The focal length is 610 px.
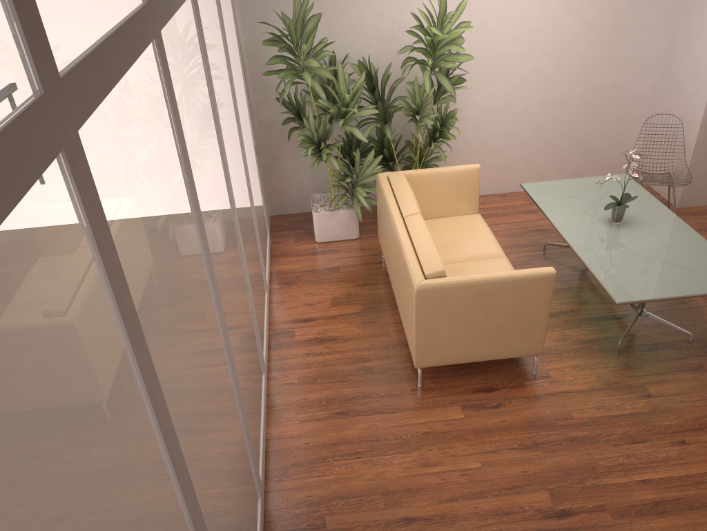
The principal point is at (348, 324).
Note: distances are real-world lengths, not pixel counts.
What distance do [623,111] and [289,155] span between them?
333 centimetres

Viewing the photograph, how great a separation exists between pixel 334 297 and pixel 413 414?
1.49 meters

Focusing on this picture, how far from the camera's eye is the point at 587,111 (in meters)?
6.00

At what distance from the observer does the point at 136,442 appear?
4.45 feet

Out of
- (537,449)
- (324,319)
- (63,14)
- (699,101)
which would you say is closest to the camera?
(63,14)

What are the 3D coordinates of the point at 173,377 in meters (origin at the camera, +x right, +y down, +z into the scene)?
(-0.50, 0.15, 1.74)

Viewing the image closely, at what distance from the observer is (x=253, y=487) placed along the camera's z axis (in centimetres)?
305

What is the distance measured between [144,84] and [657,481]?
3.17 meters

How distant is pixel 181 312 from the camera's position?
1.91 metres

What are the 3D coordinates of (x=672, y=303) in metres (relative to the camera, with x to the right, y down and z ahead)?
(2.47, -0.16, 4.65)

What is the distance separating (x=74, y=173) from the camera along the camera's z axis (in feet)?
3.75

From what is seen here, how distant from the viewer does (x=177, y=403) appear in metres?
1.75

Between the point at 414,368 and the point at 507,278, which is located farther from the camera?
the point at 414,368

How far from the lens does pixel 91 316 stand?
1.17 m

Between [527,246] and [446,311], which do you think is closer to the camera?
[446,311]

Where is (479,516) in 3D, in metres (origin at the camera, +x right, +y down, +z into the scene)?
(0.69, 1.01, 3.22)

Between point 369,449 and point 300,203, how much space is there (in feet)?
11.0

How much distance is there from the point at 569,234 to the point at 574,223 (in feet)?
0.59

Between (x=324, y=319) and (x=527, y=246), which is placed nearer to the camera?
(x=324, y=319)

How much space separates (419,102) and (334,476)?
311 centimetres

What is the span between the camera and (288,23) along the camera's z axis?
15.8ft

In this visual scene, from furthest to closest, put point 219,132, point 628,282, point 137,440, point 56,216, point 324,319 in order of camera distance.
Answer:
point 324,319 → point 628,282 → point 219,132 → point 137,440 → point 56,216

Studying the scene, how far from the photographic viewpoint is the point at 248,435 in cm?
303
